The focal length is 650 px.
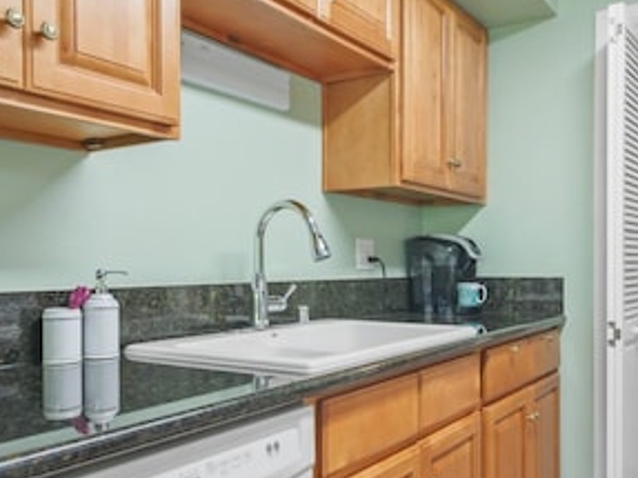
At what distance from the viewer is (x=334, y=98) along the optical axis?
2304 mm

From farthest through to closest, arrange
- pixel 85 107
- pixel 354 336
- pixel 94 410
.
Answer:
pixel 354 336, pixel 85 107, pixel 94 410

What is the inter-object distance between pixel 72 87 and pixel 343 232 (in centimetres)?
138

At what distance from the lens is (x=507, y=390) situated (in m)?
2.13

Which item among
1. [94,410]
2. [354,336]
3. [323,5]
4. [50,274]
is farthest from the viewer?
[354,336]

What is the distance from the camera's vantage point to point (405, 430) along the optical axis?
155 cm

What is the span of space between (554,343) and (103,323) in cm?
182

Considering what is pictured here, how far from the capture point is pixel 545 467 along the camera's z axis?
2470 millimetres

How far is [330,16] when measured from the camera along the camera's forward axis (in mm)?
1818

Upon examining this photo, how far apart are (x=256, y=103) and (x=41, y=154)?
2.45ft

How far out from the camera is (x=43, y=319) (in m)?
1.37

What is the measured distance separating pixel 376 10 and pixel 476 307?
125 centimetres

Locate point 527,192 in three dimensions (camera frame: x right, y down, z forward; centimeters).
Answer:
(90, -20, 273)

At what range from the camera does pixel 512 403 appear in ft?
7.06

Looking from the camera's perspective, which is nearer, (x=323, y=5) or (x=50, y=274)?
(x=50, y=274)

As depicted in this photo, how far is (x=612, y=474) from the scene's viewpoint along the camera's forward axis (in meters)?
2.15

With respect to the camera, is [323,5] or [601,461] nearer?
[323,5]

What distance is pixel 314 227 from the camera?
170 cm

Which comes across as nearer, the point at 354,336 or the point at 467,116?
the point at 354,336

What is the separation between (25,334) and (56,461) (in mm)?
689

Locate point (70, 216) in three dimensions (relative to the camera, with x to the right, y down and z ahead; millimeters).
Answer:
(-559, -51, 1519)

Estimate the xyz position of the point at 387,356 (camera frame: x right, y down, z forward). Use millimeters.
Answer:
(156, 260, 1437)

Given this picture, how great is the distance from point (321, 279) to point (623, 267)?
1054 mm
